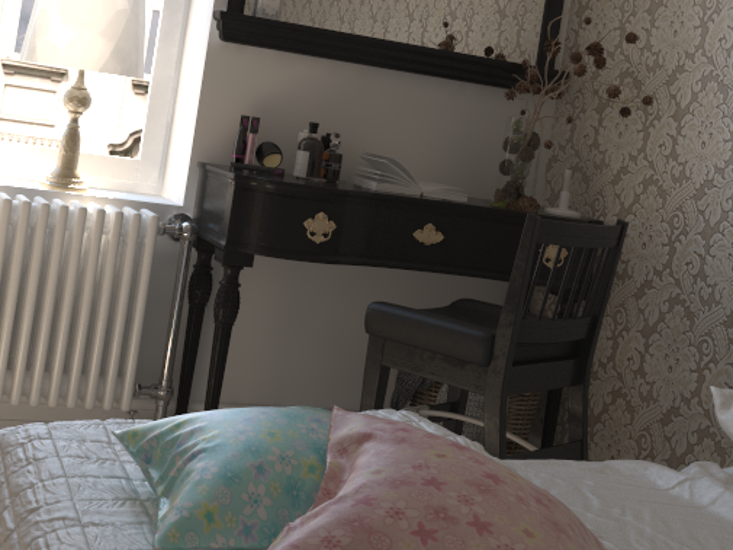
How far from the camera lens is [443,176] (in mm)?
3832

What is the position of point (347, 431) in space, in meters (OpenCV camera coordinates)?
(-0.02, 0.17, 1.48)

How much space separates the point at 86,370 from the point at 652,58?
5.71 ft

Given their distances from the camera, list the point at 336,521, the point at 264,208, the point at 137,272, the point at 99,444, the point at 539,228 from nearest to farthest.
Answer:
the point at 336,521, the point at 99,444, the point at 539,228, the point at 264,208, the point at 137,272

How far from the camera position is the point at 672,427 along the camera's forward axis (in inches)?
131

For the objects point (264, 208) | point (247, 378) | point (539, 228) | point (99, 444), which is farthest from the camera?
point (247, 378)

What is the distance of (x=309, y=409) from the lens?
1632mm

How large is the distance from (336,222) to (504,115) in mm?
864

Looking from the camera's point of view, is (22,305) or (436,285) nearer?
(22,305)

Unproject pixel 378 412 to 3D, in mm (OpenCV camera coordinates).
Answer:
(18, 219, 2118)

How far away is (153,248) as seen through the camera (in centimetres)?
336

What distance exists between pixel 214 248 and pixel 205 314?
0.71 feet

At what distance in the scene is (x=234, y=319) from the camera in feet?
10.9

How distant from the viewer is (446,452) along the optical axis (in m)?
1.38

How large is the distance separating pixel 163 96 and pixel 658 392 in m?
1.61

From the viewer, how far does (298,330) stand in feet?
12.2

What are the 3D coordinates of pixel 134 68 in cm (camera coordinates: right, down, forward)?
(-62, -55, 339)

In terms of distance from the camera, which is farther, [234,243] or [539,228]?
[234,243]

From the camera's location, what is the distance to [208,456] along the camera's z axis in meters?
1.48

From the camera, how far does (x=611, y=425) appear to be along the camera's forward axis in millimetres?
3560

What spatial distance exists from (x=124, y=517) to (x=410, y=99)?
2380 millimetres

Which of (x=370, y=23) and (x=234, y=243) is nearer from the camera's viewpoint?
(x=234, y=243)

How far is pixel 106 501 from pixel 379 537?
469mm
